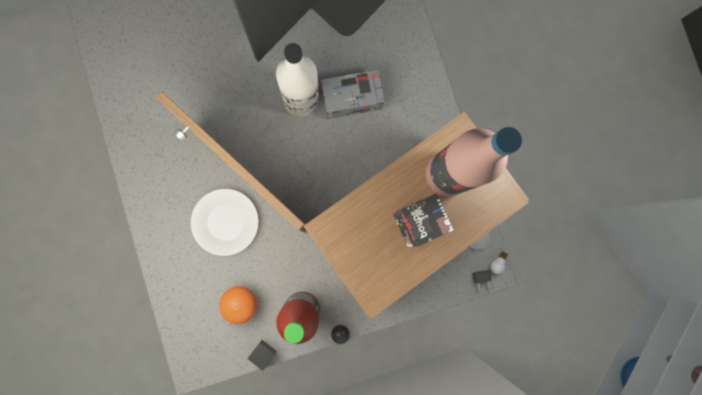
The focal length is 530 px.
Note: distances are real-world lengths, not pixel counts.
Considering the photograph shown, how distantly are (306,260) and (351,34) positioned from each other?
1.666 feet

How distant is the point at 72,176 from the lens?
1.996 m

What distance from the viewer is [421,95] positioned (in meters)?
1.189

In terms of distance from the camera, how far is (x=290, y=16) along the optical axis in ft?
3.408

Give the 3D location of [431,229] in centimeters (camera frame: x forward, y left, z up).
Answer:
(79.6, -12.0, -4.7)

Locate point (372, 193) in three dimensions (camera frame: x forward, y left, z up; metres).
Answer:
(0.892, -0.036, 0.007)

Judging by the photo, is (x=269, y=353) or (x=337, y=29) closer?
(x=269, y=353)

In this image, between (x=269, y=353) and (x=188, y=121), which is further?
(x=269, y=353)

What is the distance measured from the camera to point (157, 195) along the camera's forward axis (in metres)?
1.143

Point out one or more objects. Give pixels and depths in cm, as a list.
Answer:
- box (352,94): 111.8 cm
- bulb (499,263): 113.7 cm
- ball (340,334): 109.8 cm

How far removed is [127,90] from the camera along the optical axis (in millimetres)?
1158

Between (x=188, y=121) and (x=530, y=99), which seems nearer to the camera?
(x=188, y=121)

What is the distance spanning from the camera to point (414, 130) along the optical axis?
3.876ft

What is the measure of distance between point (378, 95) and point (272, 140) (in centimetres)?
25.1

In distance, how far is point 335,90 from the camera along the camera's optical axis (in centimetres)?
111.7

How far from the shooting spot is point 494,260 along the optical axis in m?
1.148

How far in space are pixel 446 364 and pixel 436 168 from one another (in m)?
1.247

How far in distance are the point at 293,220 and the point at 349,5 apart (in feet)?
1.851
